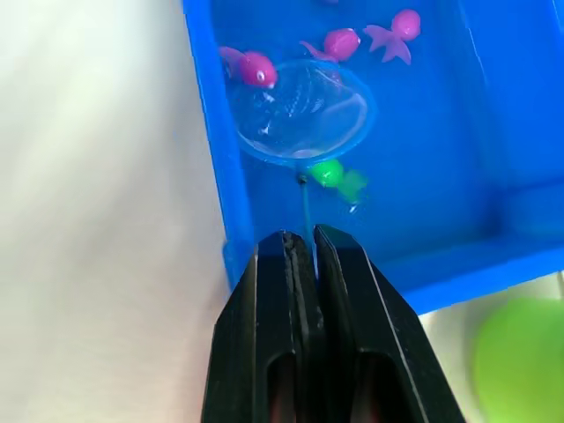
> Depth estimate for the green fish at pixel 337,176, please.
[A] 18.1 cm
[B] 10.2 cm
[C] 32.1 cm
A
> Is pixel 109,98 further back in the scene than pixel 315,362?
[A] No
[B] Yes
B
> Range to the pink fish at pixel 256,68?
[A] 9.3 cm
[B] 18.2 cm
B
> how far away is pixel 270,129 from the camera in this shot
[A] 37.3 cm
[B] 17.7 cm
[C] 25.7 cm
[D] 54.2 cm
B
> Pixel 133,233 and pixel 450,73: which one is nearer to the camera?
[A] pixel 450,73
[B] pixel 133,233
B
